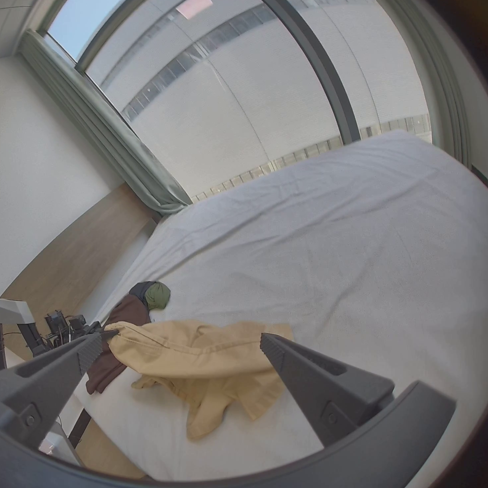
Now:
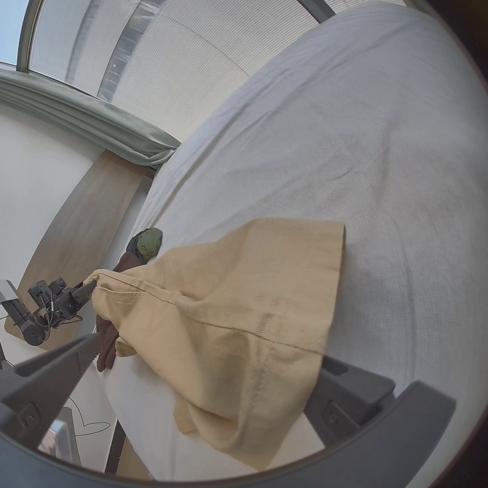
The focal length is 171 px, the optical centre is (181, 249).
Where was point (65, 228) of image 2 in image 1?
[69, 246]
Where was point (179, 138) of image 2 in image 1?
[192, 197]
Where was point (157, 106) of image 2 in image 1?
[184, 164]
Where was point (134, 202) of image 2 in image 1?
[135, 239]
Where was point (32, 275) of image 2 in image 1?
[25, 281]
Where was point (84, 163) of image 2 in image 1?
[102, 189]
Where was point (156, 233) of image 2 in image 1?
[166, 291]
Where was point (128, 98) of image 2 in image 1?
[162, 147]
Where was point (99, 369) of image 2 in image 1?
[89, 391]
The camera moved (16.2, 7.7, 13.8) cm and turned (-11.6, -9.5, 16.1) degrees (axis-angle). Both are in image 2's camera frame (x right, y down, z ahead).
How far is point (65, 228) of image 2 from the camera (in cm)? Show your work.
In image 1: (69, 246)
Lens distortion: too large to triangulate
Estimated depth ≈ 91.7 cm
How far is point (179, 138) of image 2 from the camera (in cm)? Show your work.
In image 1: (192, 197)
Lens distortion: too large to triangulate
Estimated depth ≈ 119.2 cm
